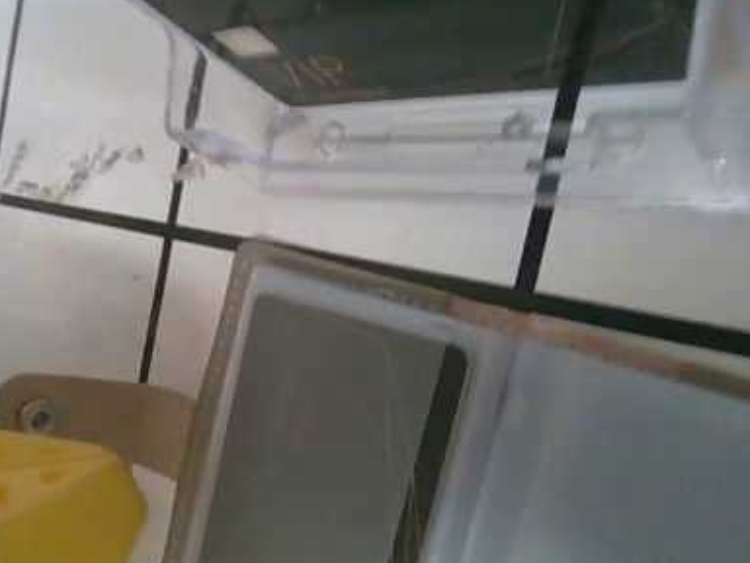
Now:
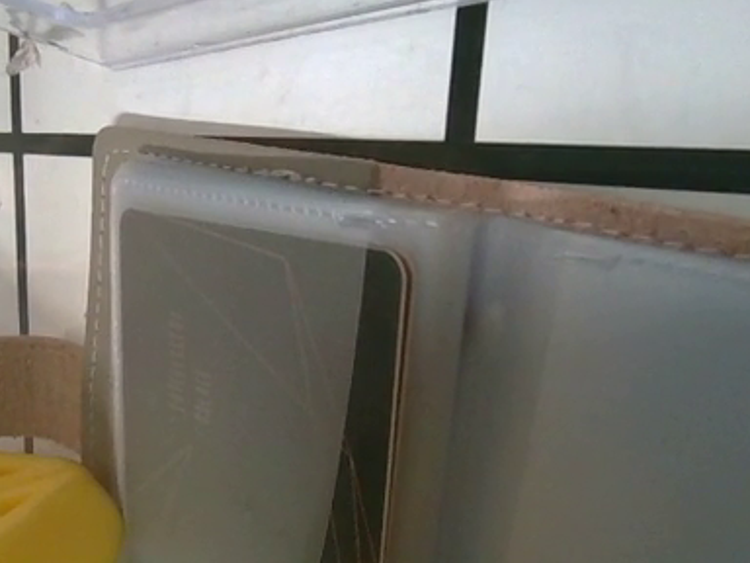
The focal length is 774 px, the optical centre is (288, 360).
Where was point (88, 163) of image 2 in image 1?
[231, 256]
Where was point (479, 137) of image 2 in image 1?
[537, 290]
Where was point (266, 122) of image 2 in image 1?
[385, 253]
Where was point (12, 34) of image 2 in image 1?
[184, 149]
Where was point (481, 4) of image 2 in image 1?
[549, 207]
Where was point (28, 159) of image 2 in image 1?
[177, 244]
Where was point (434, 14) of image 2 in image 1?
[517, 207]
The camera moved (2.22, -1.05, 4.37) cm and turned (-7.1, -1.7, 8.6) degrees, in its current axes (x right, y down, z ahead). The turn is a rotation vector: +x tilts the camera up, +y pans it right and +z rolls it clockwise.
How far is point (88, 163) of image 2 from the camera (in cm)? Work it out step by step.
Same point in image 1: (231, 256)
Lens distortion: small
With the camera's turn undone = (231, 256) rotated by (7.1, 1.7, -8.6) degrees = (230, 165)
Shift in x = 230 - 88 = 142 px
Pixels from centre = 230 - 288 = -58 px
Depth = (focal length · move right - pixels from centre · move ahead) / shift = (774 · 2.22 - (-58) · 4.37) / 142 = (1718.28 - (-253.46)) / 142 = 1971.74 / 142 = 13.9 cm
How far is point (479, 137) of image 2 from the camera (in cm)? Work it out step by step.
Same point in image 1: (537, 290)
Lens distortion: small
With the camera's turn undone = (537, 290) rotated by (7.1, 1.7, -8.6) degrees = (547, 151)
Shift in x = 547 - 479 = 68 px
Pixels from centre = 547 - 288 = 259 px
Depth = (focal length · move right - pixels from centre · move ahead) / shift = (774 · 2.22 - 259 · 4.37) / 68 = (1718.28 - 1131.83) / 68 = 586.45 / 68 = 8.6 cm
